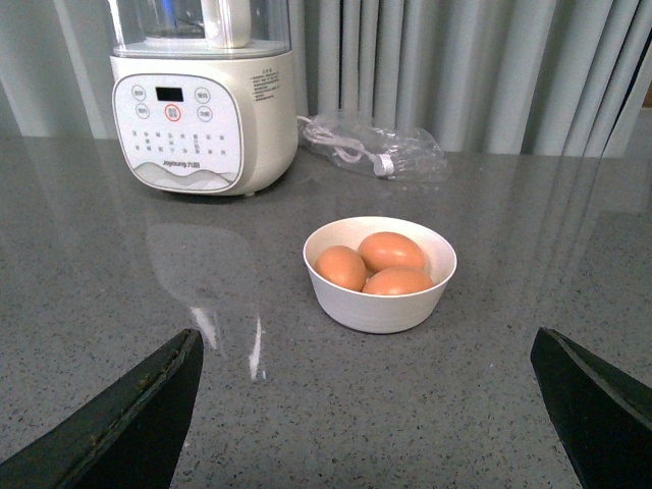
Query: Give me the width of the white bowl at (368, 313), please. Give it in meters. Just the number.
Result: 0.106
Query: Along the viewing direction, how far away is the topmost egg at (383, 250) (meters)? Just the number.
Result: 0.333
